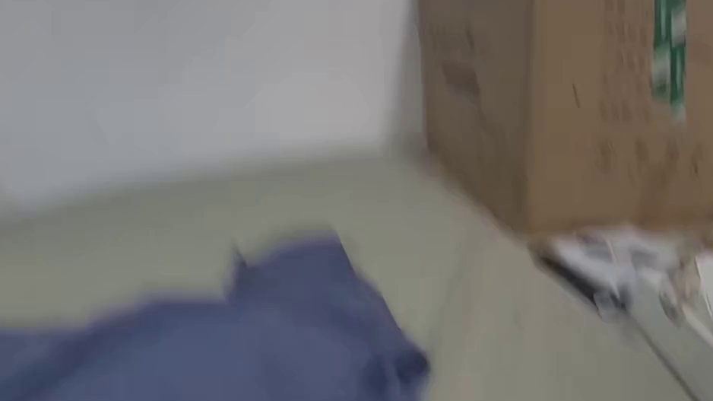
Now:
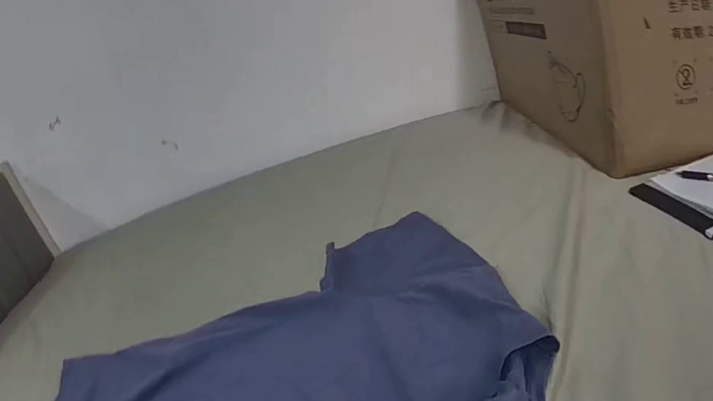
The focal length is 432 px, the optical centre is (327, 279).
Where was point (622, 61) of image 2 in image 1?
[545, 129]
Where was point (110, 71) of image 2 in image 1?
[52, 44]
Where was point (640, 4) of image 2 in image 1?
[575, 78]
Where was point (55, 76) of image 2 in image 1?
out of view
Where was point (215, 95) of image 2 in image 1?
[149, 88]
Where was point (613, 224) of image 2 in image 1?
[508, 284]
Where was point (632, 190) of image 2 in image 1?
[533, 254]
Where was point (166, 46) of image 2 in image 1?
[111, 30]
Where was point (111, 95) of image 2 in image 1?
[47, 69]
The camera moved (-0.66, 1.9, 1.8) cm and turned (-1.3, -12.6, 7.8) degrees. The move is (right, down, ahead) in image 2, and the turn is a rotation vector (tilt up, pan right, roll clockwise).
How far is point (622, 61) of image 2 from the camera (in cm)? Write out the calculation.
Match in image 1: (545, 129)
Lens distortion: too large to triangulate
Depth by eye ≈ 46.4 cm
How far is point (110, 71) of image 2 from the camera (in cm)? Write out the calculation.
Match in image 1: (52, 44)
Lens distortion: too large to triangulate
Depth by eye ≈ 104.4 cm
